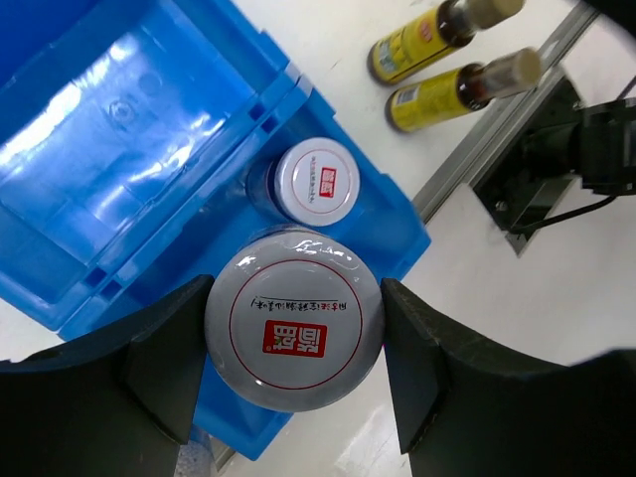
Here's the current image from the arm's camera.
**Which is farther away in this picture, the spot at (255, 261) or the spot at (397, 234)?**
The spot at (397, 234).

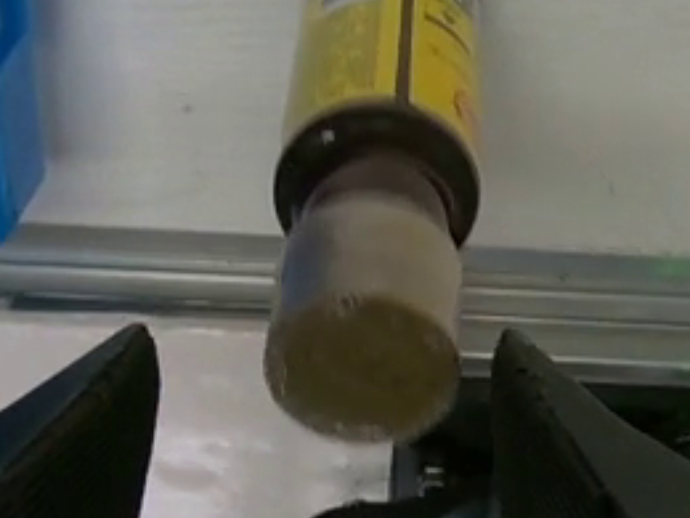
**Which is farther away in this picture, the spot at (136, 421) or the spot at (380, 27)?**
The spot at (380, 27).

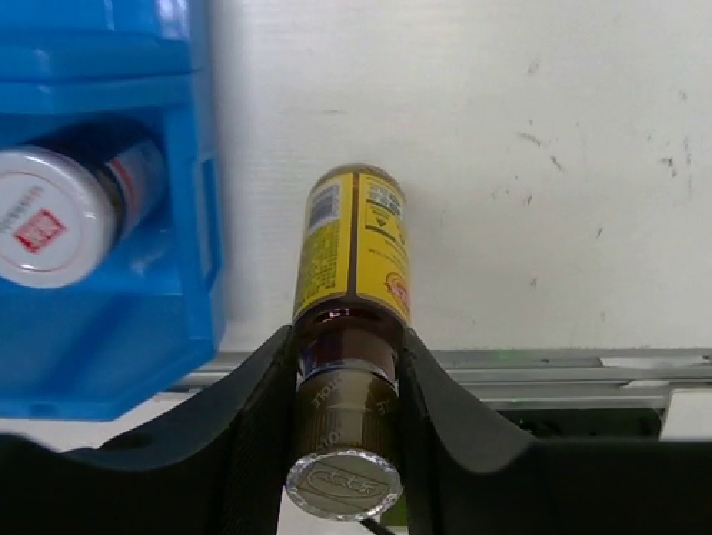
**Which is farther away in this picture, the spot at (485, 229) or the spot at (189, 67)?**
The spot at (485, 229).

